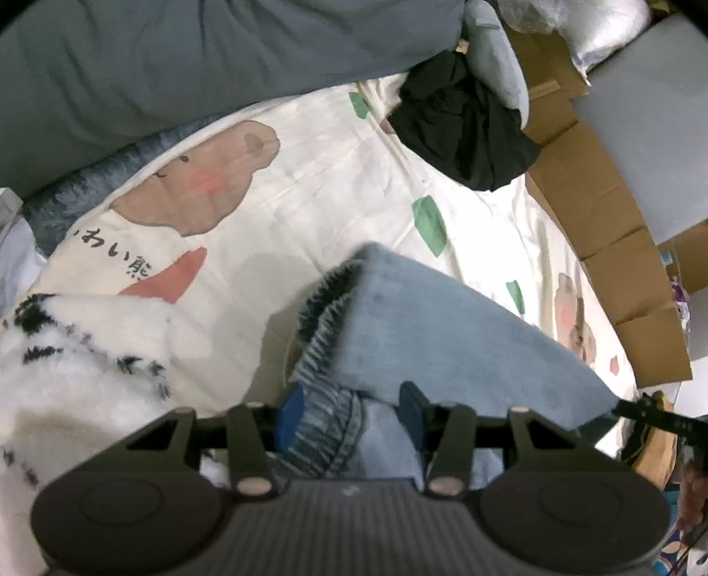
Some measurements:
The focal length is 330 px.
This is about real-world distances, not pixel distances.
the spot at pixel x=268, y=333 to the spot at pixel x=635, y=310 dist: 81.2 cm
the spot at pixel x=441, y=175 observed depth: 41.5 cm
the spot at pixel x=203, y=236 z distance from camera: 25.9 cm
